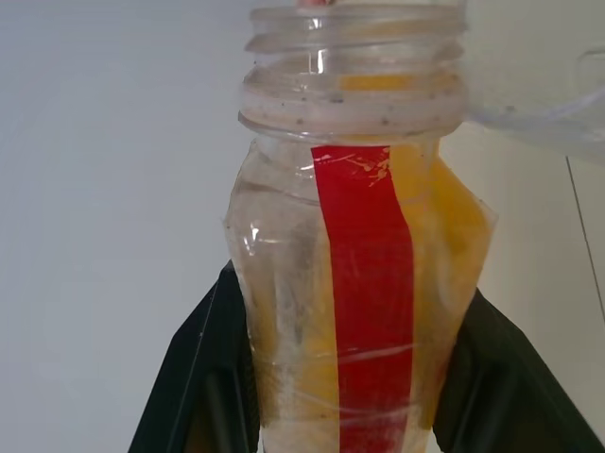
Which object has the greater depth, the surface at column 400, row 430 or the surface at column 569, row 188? The surface at column 569, row 188 sits farther back.
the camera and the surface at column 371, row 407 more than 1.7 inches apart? Yes
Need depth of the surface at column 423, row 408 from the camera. 2.7 inches, roughly.
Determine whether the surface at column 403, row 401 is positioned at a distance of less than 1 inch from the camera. No
